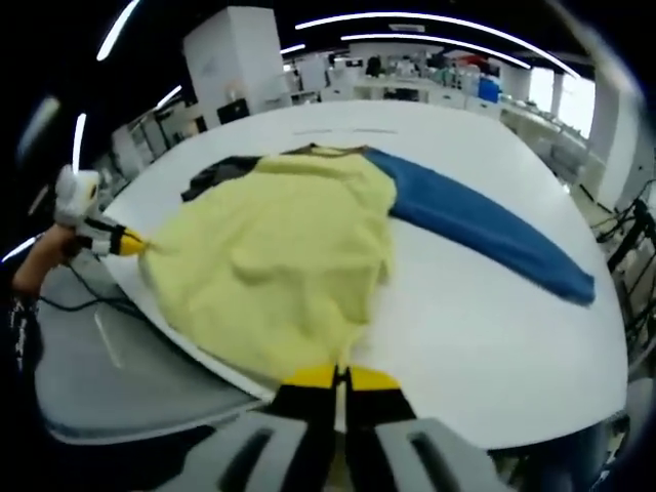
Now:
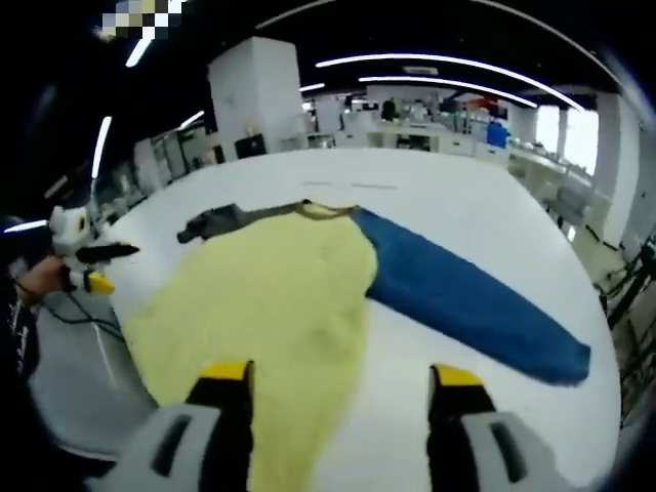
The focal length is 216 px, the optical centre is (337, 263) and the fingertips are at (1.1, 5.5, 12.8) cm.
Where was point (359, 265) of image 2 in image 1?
[379, 191]
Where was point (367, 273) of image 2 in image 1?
[388, 196]
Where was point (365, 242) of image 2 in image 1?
[381, 173]
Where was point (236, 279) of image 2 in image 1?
[258, 213]
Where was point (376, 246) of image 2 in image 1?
[392, 176]
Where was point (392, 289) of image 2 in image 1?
[413, 210]
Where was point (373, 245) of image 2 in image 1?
[389, 175]
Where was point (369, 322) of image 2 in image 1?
[396, 235]
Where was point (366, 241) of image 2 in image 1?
[382, 172]
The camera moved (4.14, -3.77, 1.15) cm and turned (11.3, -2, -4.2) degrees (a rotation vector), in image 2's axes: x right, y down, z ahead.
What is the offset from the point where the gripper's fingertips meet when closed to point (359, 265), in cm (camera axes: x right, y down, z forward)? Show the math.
Same point in image 1: (379, 191)
Lens distortion: too large to triangulate
Depth ≈ 25.9 cm
Right of the camera = (x - centre x) × depth / focal length = (359 - 337) × 25.9 / 216 = 2.6 cm
Down from the camera = (y - centre y) × depth / focal length = (265 - 263) × 25.9 / 216 = 0.2 cm
Offset = (right, down, depth) - fingertips = (2.6, 0.2, 25.9) - (1.1, 5.5, 12.8) = (1.5, -5.3, 13.1) cm
Between the fingers? no
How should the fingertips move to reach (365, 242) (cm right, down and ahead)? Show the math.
Same point in image 1: (381, 173)
Lens distortion: too large to triangulate
Depth ≈ 30.1 cm
Right of the camera = (x - centre x) × depth / focal length = (365 - 337) × 30.1 / 216 = 3.9 cm
Down from the camera = (y - centre y) × depth / focal length = (242 - 263) × 30.1 / 216 = -2.9 cm
Offset = (right, down, depth) - fingertips = (3.9, -2.9, 30.1) - (1.1, 5.5, 12.8) = (2.8, -8.4, 17.3) cm
Between the fingers? no
